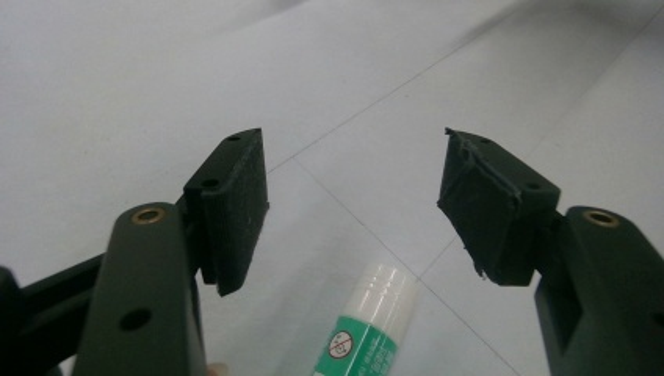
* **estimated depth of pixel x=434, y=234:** 177 mm
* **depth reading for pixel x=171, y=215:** 78 mm
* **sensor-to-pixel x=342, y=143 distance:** 201 mm
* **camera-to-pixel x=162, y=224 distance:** 75 mm
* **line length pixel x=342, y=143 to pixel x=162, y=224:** 137 mm
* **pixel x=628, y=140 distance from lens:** 238 mm
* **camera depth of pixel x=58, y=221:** 153 mm
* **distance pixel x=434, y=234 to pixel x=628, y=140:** 177 mm
